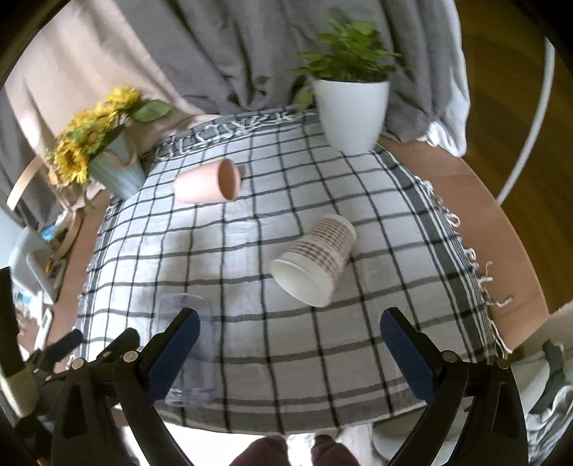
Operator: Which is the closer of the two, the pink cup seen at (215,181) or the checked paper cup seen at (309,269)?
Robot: The checked paper cup.
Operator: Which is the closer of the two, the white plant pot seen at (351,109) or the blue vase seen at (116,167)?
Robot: The white plant pot.
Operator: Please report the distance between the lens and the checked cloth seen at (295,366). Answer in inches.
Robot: About 8.4 inches.
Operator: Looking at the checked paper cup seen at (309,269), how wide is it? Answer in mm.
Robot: About 57 millimetres.
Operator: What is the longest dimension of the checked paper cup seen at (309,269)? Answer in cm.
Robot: About 10.4 centimetres.
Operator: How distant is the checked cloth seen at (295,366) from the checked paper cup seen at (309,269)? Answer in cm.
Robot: About 10.9 centimetres.
